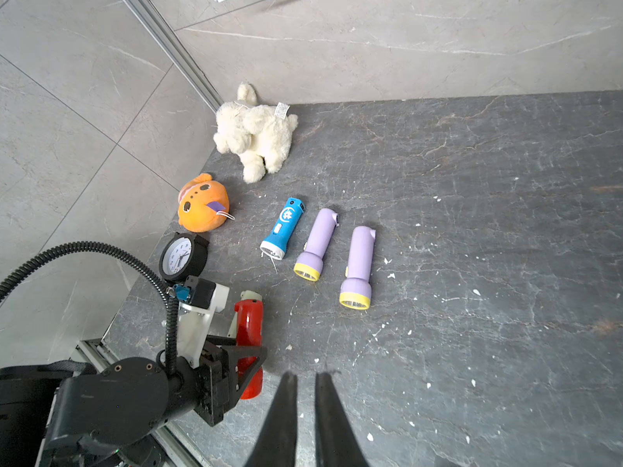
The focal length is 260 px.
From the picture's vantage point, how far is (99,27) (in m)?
0.57

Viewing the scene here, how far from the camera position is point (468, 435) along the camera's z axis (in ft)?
0.98

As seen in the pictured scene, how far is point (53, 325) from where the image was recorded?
1.992 feet

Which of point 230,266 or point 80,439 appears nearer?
point 80,439

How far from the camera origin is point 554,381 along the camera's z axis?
29.0cm

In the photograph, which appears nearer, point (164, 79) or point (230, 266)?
point (230, 266)

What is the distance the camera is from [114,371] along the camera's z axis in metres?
0.22

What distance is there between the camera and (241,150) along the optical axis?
55.1 cm

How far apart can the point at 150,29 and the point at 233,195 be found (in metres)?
0.44

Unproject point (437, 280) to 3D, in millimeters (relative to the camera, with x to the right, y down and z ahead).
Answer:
(181, 63, 380)

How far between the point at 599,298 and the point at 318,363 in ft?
1.16

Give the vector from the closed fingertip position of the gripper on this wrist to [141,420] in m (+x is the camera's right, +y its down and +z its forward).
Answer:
(-0.141, 0.095, 0.120)

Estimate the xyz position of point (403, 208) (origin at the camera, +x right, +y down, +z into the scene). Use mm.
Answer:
(155, -40, 448)

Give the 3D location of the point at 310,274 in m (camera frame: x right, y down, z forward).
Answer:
(-0.002, 0.063, 0.427)

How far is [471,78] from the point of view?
460 millimetres

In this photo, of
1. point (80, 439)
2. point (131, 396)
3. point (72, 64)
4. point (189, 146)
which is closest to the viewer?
point (80, 439)

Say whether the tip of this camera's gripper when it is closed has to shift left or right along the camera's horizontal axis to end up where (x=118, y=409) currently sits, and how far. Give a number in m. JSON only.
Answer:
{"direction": "left", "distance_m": 0.154}

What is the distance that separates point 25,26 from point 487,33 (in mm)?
814

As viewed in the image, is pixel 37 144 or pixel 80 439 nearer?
pixel 80 439

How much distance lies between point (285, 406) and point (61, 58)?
0.79m

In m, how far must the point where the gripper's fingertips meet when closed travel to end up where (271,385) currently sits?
0.37

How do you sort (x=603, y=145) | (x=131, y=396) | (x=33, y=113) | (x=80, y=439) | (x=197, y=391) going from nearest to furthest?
(x=80, y=439), (x=131, y=396), (x=197, y=391), (x=603, y=145), (x=33, y=113)

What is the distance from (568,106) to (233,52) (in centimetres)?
68.0

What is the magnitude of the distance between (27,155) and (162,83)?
341 millimetres

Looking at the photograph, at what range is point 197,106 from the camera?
31.31 inches

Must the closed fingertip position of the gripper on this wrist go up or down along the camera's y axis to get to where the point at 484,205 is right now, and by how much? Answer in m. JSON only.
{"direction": "up", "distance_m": 0.090}

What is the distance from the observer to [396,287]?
39.9 cm
